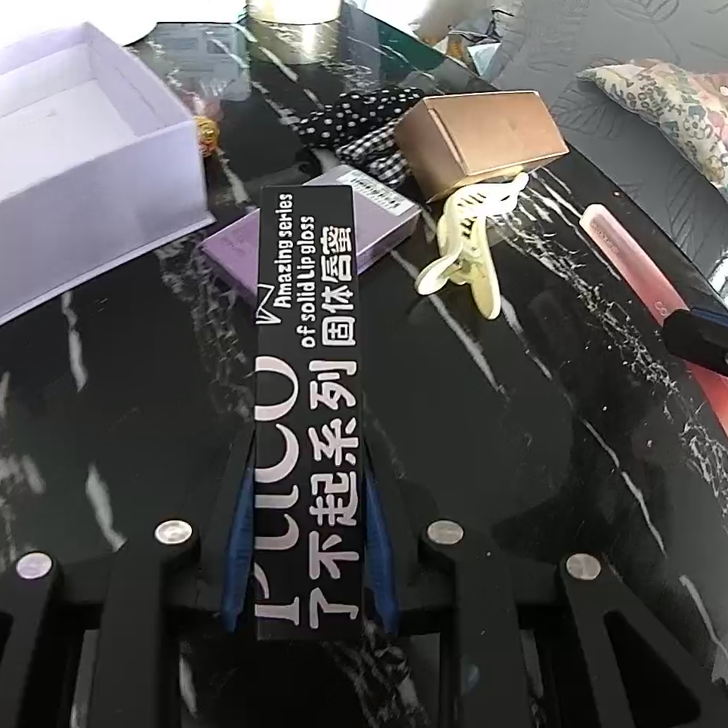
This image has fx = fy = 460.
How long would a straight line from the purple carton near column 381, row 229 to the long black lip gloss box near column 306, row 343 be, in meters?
~0.107 m

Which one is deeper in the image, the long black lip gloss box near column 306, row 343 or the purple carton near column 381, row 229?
The purple carton is further away.

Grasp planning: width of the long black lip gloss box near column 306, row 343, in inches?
Something like 1.0 in.

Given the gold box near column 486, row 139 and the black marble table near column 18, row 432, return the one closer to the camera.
I'd say the black marble table.

